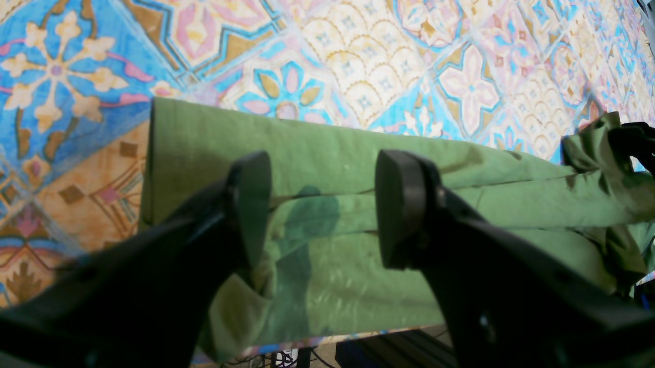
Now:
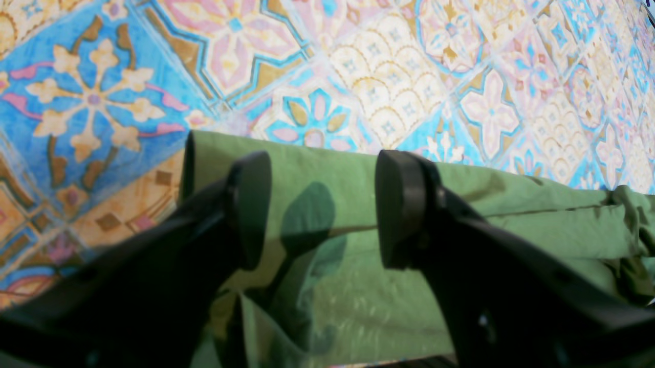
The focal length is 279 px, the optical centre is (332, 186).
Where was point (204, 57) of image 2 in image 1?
[169, 27]
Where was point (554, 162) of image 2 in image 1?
[535, 139]
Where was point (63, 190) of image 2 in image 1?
[28, 161]
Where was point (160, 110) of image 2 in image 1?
[123, 80]
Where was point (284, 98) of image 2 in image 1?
[255, 70]
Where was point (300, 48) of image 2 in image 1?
[271, 19]
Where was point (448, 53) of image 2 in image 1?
[425, 28]
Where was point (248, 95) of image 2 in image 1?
[217, 67]
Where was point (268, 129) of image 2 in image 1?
[238, 101]
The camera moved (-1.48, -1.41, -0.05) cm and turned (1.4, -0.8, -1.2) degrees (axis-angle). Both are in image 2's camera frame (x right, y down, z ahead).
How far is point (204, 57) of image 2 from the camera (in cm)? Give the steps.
Same point in image 1: (169, 27)
Lens distortion: small
Without the rotation = (169, 27) rotated by (-1.4, 0.8, 1.2) degrees = (180, 34)
Disparity in x = 180 - 204 = -24 px
Pixels from centre = 180 - 332 = -152 px
Depth = (focal length * move right - pixels from centre * move ahead) / disparity = (279 * (-1.48) - (-152) * (-0.05)) / (-24) = (-412.92 - 7.6) / (-24) = -420.52 / (-24) = 17.5 cm
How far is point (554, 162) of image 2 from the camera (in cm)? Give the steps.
Same point in image 1: (535, 139)
Lens distortion: small
Without the rotation = (535, 139) rotated by (-1.4, 0.8, 1.2) degrees = (541, 150)
Disparity in x = 541 - 554 = -13 px
Pixels from centre = 541 - 332 = 209 px
Depth = (focal length * move right - pixels from centre * move ahead) / disparity = (279 * (-1.48) - 209 * (-0.05)) / (-13) = (-412.92 - (-10.45)) / (-13) = -402.47 / (-13) = 31.0 cm
